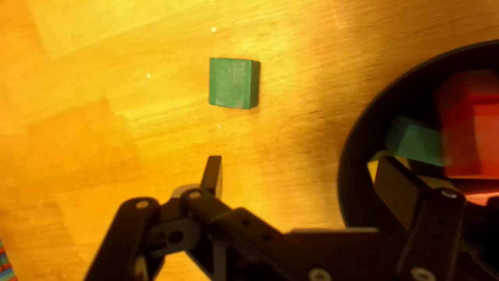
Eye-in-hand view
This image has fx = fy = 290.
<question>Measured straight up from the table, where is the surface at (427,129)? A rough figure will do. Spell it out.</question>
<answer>Thirty-nine millimetres</answer>
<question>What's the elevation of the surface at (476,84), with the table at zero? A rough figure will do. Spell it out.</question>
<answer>Thirty-seven millimetres</answer>
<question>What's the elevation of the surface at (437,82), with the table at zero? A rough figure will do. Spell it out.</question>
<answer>Seventeen millimetres</answer>
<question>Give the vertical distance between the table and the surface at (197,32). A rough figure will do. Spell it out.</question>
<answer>Zero millimetres</answer>
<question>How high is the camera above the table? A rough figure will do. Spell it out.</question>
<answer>Two hundred fifty-four millimetres</answer>
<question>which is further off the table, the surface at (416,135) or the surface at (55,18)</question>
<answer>The surface at (416,135)</answer>
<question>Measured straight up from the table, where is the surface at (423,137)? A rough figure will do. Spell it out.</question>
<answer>Thirty-nine millimetres</answer>
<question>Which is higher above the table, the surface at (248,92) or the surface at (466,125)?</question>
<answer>The surface at (466,125)</answer>
